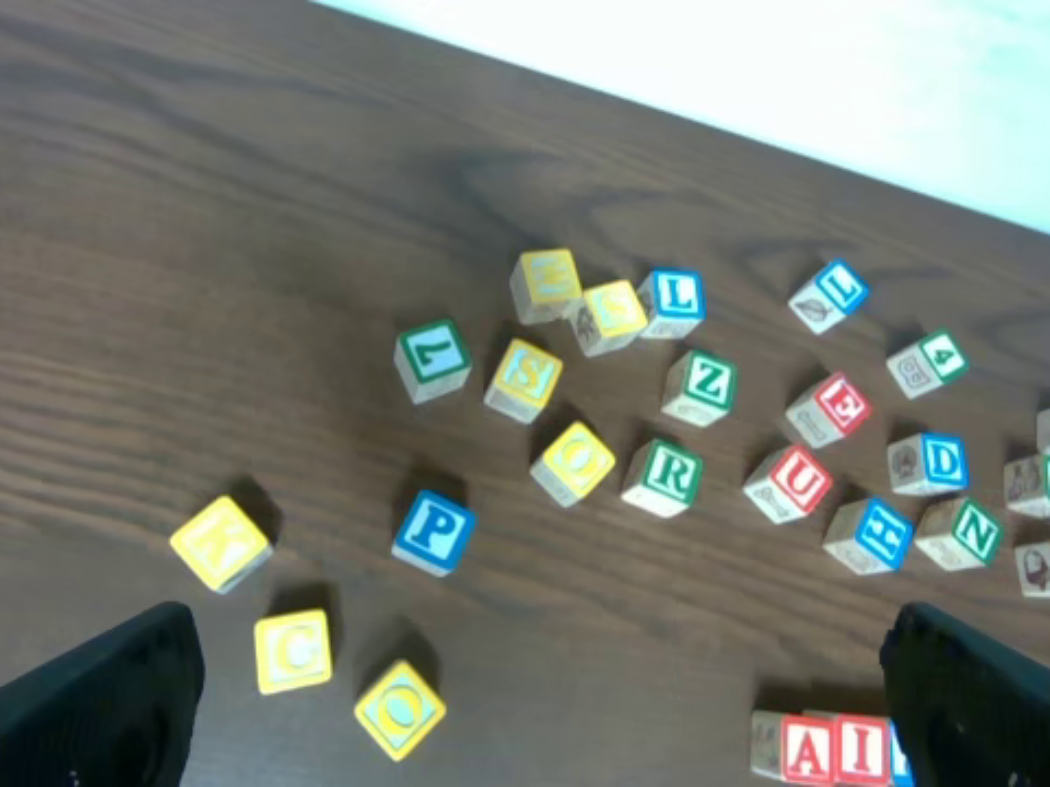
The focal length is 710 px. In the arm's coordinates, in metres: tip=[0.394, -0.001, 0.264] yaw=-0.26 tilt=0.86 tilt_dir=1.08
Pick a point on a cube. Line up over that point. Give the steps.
Cube: at (397, 707)
Spot straight below the gripper: (386, 662)
Gap right in the image ≈ 0.006 m
Gap up in the image ≈ -0.018 m
Image right, in the arm's axes = (cos(yaw), sin(yaw)) = (cos(-0.26), sin(-0.26)) = (0.966, -0.257)
Image up, in the arm's axes = (-sin(yaw), cos(yaw)) = (0.257, 0.966)
Move = gap right × image right + gap up × image up = 0.006 × (0.966, -0.257) + (-0.018) × (0.257, 0.966) = (0.001, -0.019) m
New position = tip + move = (0.394, -0.001) + (0.001, -0.019) = (0.395, -0.020) m
Distance to move = √(0.001² + (-0.019)²) = 0.019 m
Lined up before moving (within 0.02 m)? 0.019 < 0.02, so yes
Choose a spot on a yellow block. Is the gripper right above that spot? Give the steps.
Yellow block: at (292, 635)
Spot straight below the gripper: (386, 662)
Gap right in the image ≈ -0.041 m
Gap up in the image ≈ 0.011 m
Image right, in the arm's axes = (cos(yaw), sin(yaw)) = (cos(-0.26), sin(-0.26)) = (0.966, -0.257)
Image up, in the arm's axes = (-sin(yaw), cos(yaw)) = (0.257, 0.966)
Move = gap right × image right + gap up × image up = -0.041 × (0.966, -0.257) + 0.011 × (0.257, 0.966) = (-0.037, 0.021) m
New position = tip + move = (0.394, -0.001) + (-0.037, 0.021) = (0.357, 0.020) m
Distance to move = √((-0.037)² + 0.021²) = 0.043 m
Lined up (within 0.02 m)? 0.043 ≥ 0.02, so no
